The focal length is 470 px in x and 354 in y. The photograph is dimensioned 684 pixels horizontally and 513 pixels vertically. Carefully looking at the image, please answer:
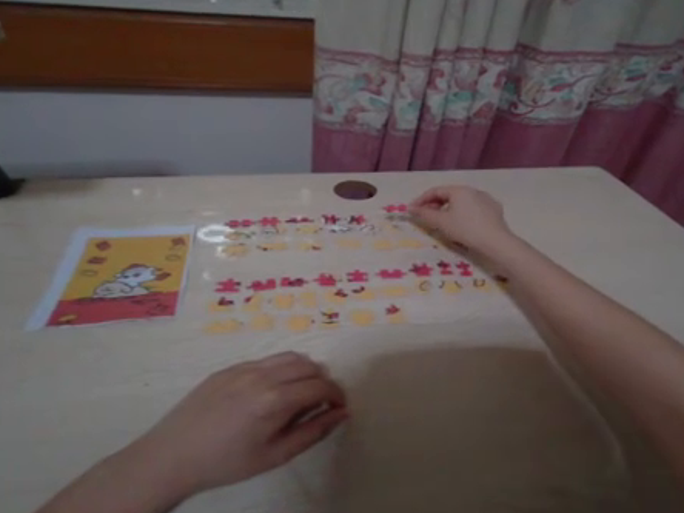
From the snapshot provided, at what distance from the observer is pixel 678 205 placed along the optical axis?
3.234 feet

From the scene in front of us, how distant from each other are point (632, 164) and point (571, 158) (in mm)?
139

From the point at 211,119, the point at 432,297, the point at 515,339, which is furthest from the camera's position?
the point at 211,119

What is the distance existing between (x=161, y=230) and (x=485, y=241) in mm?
329

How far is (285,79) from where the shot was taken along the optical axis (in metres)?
0.754

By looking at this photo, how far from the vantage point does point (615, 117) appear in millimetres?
837

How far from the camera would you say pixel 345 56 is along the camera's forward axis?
2.068 ft

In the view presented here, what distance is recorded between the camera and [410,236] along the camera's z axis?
0.512m

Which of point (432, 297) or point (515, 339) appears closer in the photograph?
point (515, 339)

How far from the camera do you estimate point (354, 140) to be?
2.419 ft

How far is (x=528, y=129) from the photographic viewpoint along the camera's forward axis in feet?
2.520

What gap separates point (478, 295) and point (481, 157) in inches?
18.51

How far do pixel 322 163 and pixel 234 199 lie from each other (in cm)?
27.3

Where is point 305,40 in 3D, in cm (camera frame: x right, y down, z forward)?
(-5.6, -44.8, 69.5)

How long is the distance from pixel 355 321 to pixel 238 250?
0.158m

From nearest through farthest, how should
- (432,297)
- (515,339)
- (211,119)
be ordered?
(515,339), (432,297), (211,119)

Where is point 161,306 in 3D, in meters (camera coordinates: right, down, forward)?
(-0.147, 0.053, 0.434)

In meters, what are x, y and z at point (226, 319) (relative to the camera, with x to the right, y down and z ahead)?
(-0.091, 0.066, 0.421)

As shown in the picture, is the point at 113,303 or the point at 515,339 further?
the point at 113,303

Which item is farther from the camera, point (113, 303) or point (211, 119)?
point (211, 119)

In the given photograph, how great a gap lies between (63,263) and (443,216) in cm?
35.9

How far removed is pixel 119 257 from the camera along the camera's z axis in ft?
1.587

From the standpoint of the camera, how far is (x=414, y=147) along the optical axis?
0.717 metres
